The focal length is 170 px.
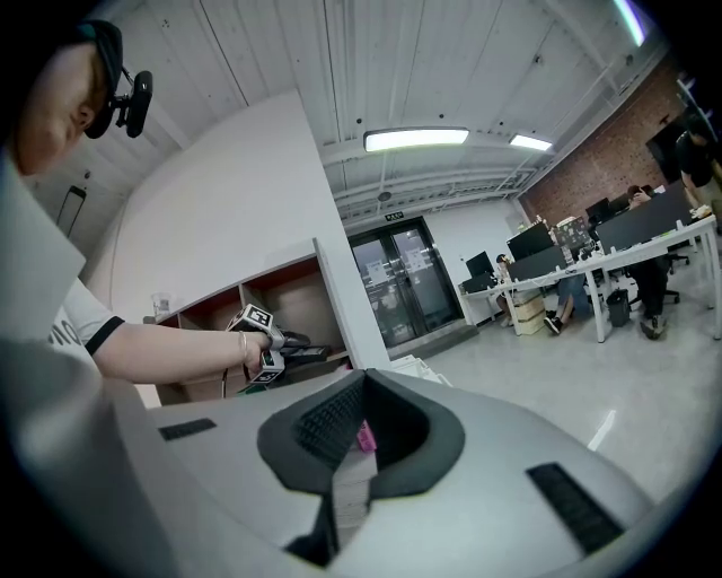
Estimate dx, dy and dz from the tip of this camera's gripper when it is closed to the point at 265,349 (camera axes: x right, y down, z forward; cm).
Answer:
(-19.8, 7.7, 20.2)

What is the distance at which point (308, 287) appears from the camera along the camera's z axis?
55.4 cm

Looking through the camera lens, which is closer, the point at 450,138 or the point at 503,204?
the point at 450,138

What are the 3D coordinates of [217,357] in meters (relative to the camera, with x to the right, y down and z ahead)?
(-0.240, 0.115, 0.212)

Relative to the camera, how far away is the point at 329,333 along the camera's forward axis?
20.82 inches

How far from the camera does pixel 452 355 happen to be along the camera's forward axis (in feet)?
7.89

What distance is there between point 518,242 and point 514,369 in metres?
1.46

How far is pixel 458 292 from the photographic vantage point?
3.14 metres

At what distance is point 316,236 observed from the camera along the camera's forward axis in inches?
22.79

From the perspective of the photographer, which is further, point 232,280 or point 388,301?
point 388,301

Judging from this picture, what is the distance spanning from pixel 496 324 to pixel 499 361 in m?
1.40

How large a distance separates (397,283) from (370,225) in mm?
1295

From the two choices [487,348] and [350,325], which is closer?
[350,325]

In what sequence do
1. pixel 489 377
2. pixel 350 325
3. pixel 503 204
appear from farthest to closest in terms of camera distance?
pixel 503 204
pixel 489 377
pixel 350 325

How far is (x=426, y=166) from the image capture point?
2230 mm

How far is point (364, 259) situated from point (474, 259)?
199.7 cm

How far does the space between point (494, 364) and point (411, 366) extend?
5.783 ft

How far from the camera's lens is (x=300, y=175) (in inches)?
24.76

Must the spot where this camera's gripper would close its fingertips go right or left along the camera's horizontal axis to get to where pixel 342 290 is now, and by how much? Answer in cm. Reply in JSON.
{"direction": "left", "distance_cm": 7.0}

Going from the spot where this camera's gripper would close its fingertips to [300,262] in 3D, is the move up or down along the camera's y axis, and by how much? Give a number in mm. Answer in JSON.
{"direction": "up", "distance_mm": 118}

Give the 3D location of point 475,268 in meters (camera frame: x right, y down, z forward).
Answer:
(1.864, -0.306, 2.620)

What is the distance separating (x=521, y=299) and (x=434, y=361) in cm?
154.8

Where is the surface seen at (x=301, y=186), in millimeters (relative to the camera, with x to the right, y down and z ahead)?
(-263, -406, 618)

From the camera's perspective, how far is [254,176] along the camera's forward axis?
63.0 cm

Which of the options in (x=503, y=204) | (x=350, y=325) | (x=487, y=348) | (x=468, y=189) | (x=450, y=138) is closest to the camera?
(x=350, y=325)

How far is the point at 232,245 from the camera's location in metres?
0.57

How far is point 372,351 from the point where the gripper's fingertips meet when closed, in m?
0.44
